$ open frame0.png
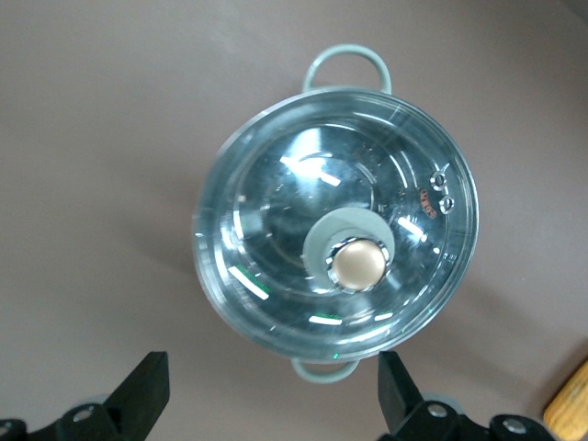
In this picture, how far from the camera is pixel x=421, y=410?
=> 4.2 in
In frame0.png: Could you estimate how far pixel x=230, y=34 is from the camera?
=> 14.7 in
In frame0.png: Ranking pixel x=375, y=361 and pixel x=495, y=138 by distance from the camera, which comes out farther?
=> pixel x=375, y=361
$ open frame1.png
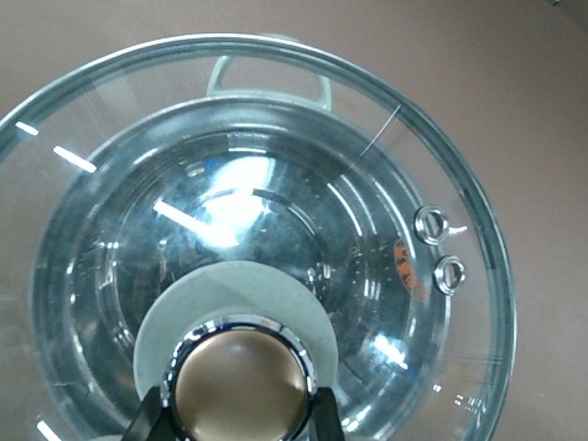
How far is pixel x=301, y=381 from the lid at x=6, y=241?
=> 5.5 in
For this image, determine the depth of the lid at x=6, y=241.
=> 7.8 in
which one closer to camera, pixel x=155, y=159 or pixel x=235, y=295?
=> pixel x=235, y=295
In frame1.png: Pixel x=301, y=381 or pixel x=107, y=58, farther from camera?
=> pixel x=107, y=58
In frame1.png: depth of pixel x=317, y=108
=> 8.3 in
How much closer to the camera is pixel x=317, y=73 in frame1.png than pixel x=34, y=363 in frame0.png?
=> 10.1 in
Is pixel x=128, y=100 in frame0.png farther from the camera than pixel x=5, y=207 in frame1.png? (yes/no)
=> yes
